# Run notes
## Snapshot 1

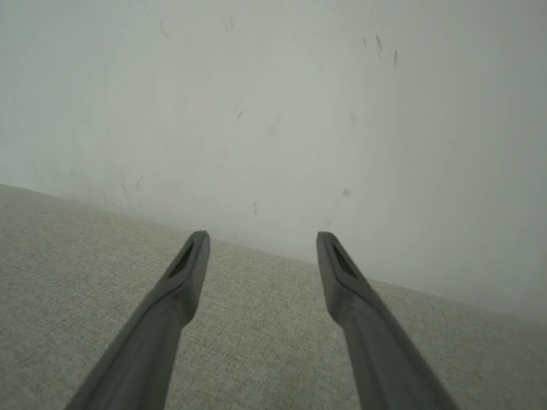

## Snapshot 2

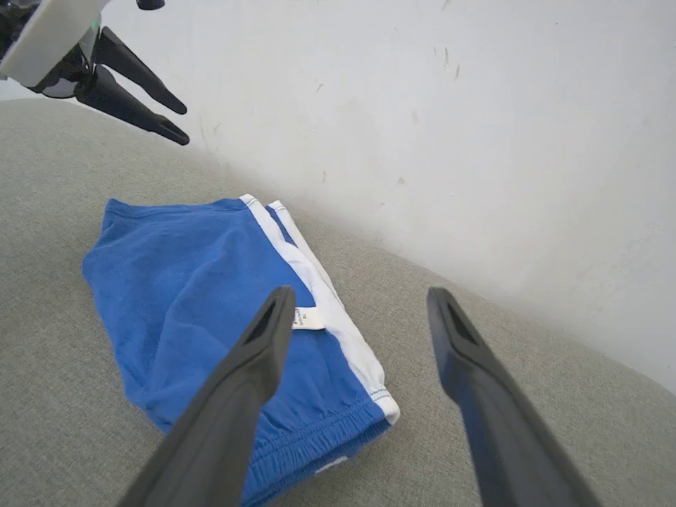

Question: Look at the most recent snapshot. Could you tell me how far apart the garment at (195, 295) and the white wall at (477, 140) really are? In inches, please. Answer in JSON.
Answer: {"value_in": 13.8}

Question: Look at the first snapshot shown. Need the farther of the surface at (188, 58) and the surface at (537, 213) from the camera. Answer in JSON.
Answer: {"value": "surface at (188, 58)"}

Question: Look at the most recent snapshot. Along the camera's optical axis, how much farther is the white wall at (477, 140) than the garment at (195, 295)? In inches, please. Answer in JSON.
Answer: {"value_in": 5.7}

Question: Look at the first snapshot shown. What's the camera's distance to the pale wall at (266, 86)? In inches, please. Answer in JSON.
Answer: {"value_in": 13.2}

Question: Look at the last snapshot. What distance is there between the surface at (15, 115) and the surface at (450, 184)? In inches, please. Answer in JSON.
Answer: {"value_in": 24.0}

